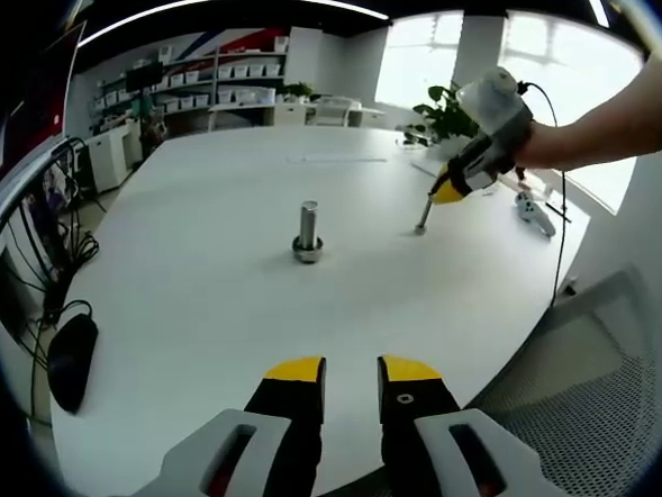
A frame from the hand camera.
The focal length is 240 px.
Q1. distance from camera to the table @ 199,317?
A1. 19.8 centimetres

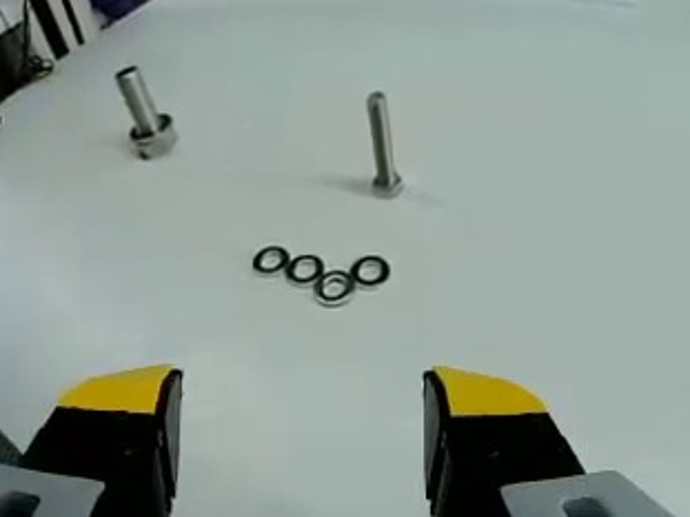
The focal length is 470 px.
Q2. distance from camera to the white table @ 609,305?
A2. 19.3 centimetres

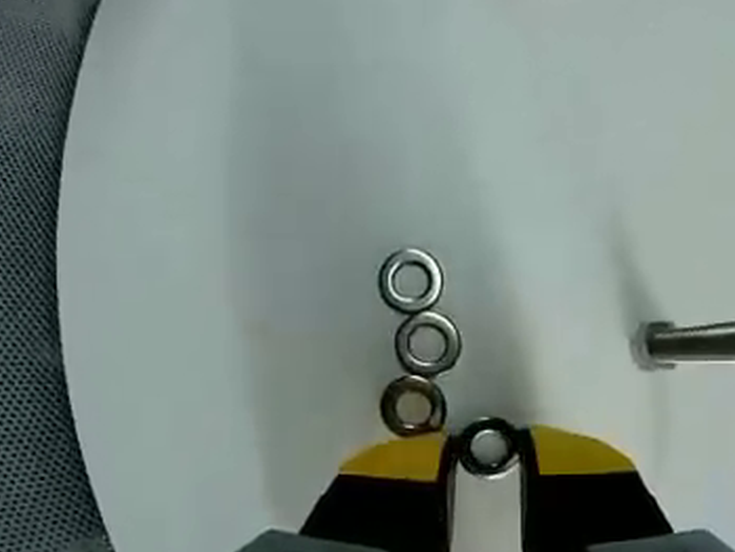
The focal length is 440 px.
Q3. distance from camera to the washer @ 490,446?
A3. 12.4 centimetres

